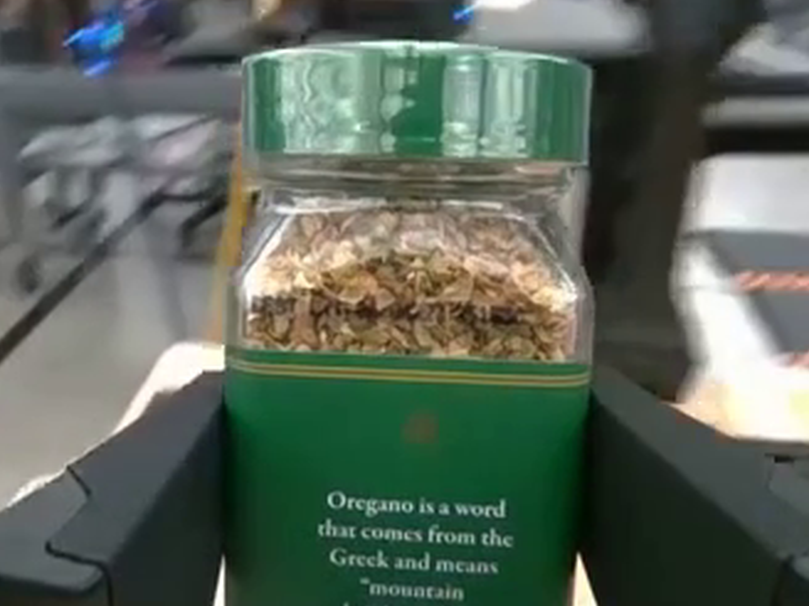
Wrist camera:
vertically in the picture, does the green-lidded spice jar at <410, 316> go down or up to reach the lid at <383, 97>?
up
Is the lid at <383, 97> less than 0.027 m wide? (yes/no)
yes
